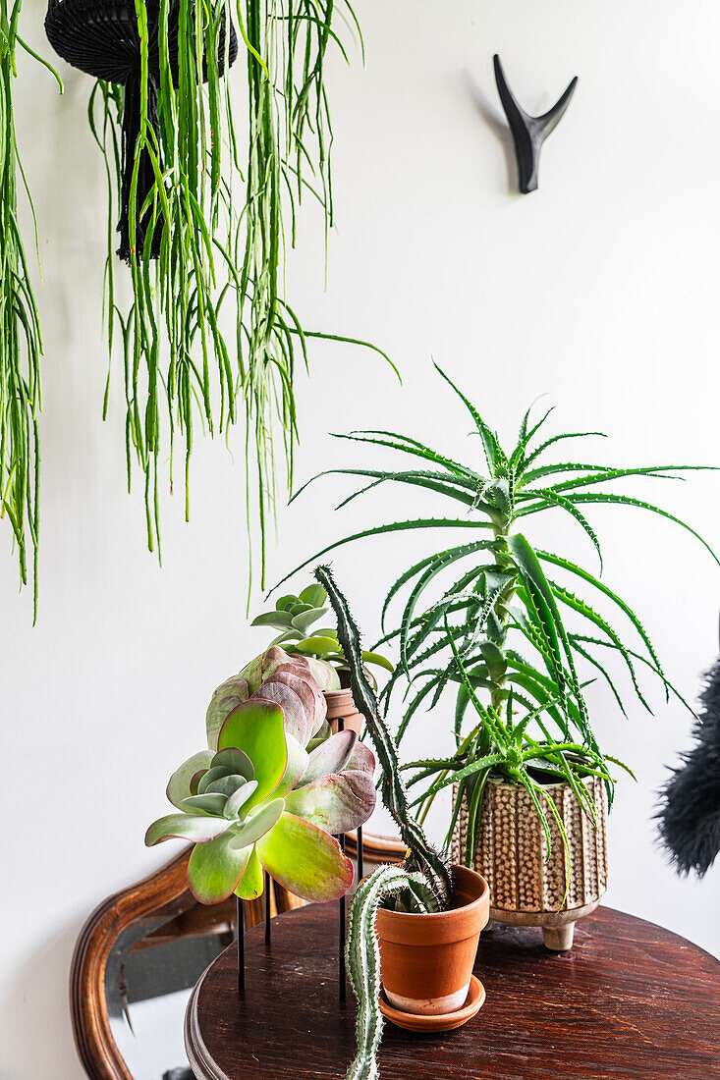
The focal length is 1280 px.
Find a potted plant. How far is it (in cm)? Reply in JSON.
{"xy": [514, 654], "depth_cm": 149.9}
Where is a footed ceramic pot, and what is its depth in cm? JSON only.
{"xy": [529, 861], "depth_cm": 142.2}
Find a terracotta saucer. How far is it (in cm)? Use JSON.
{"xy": [440, 1018], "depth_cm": 127.3}
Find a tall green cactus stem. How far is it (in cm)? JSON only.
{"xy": [383, 744], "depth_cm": 120.7}
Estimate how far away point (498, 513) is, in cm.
147.4
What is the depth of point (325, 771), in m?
1.23
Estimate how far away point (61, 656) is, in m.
1.67
